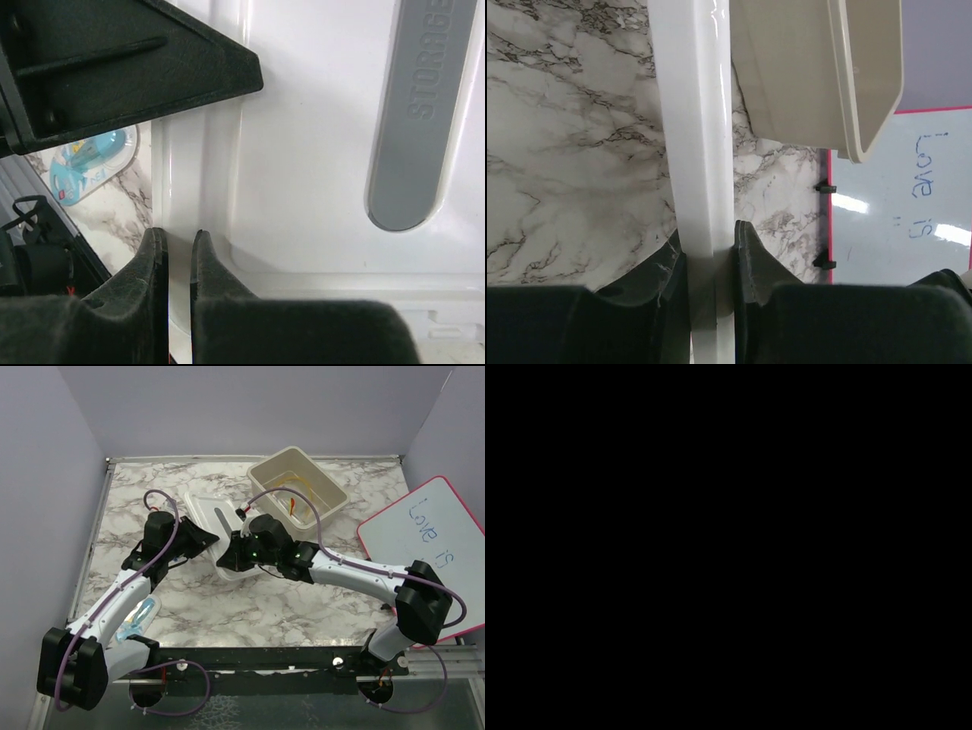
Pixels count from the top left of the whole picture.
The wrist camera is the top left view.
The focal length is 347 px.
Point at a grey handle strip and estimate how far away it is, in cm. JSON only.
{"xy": [414, 103], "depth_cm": 16.5}
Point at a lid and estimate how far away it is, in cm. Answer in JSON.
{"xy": [302, 119], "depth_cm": 16.7}
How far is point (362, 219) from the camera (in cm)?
17.6
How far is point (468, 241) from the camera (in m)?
0.176
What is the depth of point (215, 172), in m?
0.157
